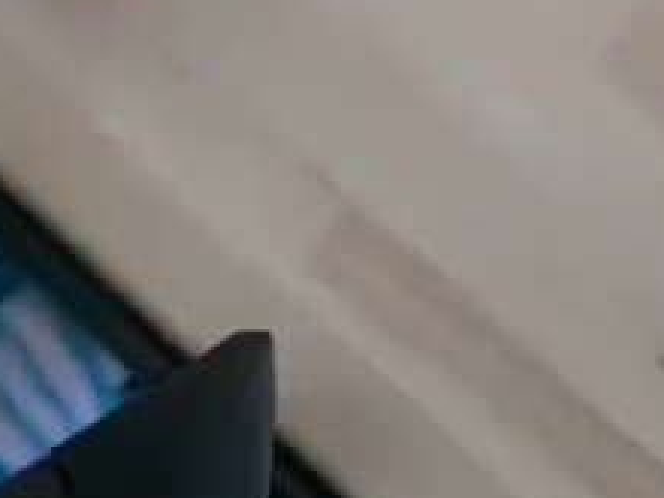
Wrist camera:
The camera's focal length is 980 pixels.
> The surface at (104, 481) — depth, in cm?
7.3
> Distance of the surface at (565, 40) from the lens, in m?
0.336
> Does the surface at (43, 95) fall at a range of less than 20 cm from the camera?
No.
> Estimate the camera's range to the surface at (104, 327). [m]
0.425
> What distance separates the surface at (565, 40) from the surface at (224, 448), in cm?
27.9
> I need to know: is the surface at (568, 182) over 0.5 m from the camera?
No.
